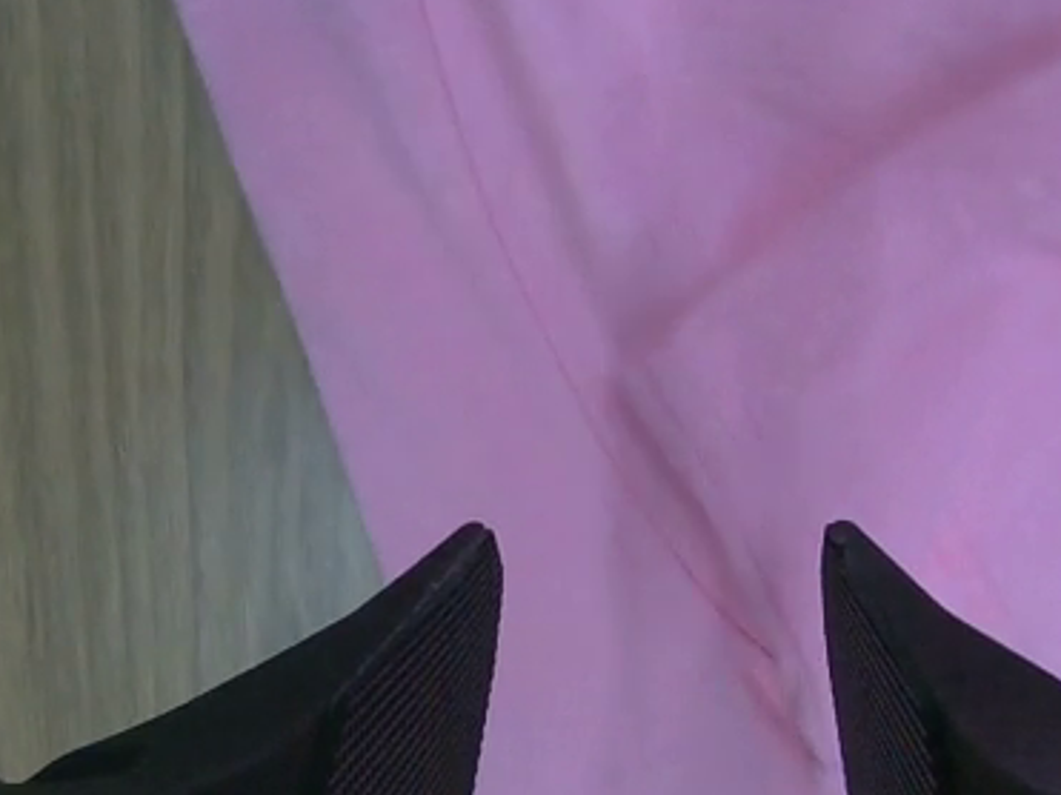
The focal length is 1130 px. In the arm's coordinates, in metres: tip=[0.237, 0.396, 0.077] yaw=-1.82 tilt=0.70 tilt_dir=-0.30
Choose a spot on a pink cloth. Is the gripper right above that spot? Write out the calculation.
Pink cloth: at (1019, 138)
Going straight down, the gripper lands at: (654, 453)
Gap right in the image ≈ 0.065 m
Gap up in the image ≈ 0.056 m
Image right, in the arm's axes = (cos(yaw), sin(yaw)) = (cos(-1.82), sin(-1.82)) = (-0.247, -0.969)
Image up, in the arm's axes = (-sin(yaw), cos(yaw)) = (0.969, -0.247)
Move = gap right · image right + gap up · image up = 0.065 · (-0.247, -0.969) + 0.056 · (0.969, -0.247) = (0.038, -0.077) m
Goal = tip + move = (0.237, 0.396) + (0.038, -0.077) = (0.275, 0.319) m
Distance to move = √(0.038² + (-0.077)²) = 0.086 m
Lined up (within 0.02 m)? 0.086 ≥ 0.02, so no
